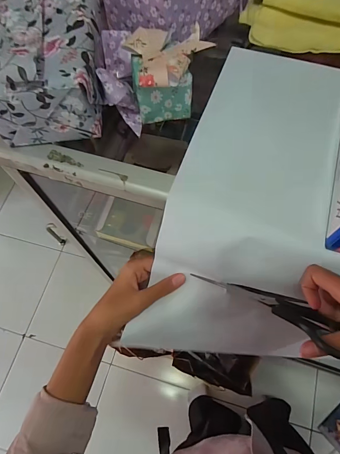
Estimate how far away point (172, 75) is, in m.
0.303
